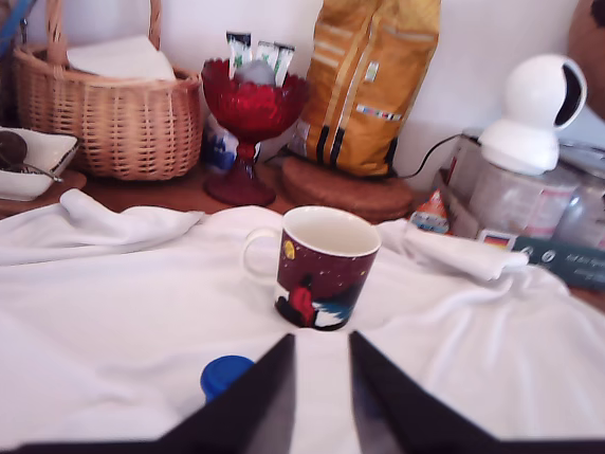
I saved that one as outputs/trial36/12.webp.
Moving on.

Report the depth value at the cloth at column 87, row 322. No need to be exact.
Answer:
I'd say 35 centimeters.
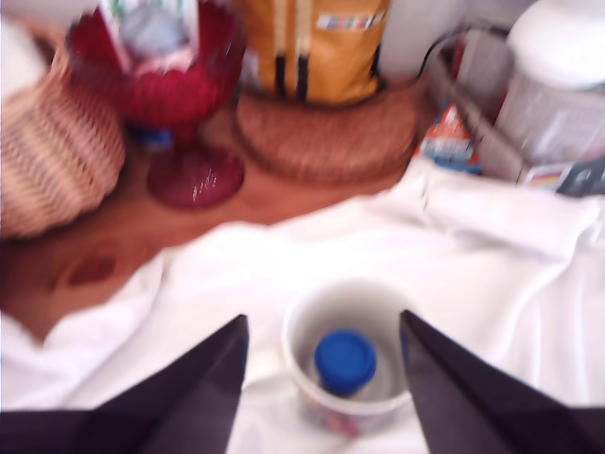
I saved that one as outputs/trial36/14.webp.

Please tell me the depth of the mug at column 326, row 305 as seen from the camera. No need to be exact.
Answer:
The depth is 26 centimeters.
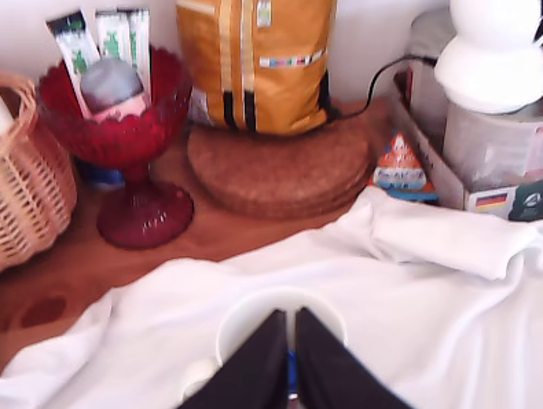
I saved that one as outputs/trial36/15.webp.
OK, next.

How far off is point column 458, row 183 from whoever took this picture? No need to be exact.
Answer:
Maybe 54 centimeters.
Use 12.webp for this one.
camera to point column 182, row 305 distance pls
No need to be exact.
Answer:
The camera is 38 centimeters from point column 182, row 305.
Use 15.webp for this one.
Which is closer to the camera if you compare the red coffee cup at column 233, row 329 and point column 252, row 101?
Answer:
The nearer one is the red coffee cup at column 233, row 329.
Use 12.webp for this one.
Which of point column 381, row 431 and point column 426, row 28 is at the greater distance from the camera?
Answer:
Point column 426, row 28 is deeper.
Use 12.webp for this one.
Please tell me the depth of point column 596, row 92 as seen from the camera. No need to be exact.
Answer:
Somewhere near 59 centimeters.
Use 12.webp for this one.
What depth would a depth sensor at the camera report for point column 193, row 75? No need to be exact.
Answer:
Roughly 60 centimeters from the viewpoint.
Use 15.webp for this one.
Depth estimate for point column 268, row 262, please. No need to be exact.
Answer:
Depth: 54 centimeters.
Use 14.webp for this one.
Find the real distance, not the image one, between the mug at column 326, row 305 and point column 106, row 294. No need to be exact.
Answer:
I'd say 18 centimeters.
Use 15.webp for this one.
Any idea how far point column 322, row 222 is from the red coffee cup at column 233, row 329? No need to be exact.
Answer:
20 centimeters
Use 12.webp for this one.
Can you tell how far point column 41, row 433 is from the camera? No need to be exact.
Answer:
Somewhere near 26 centimeters.
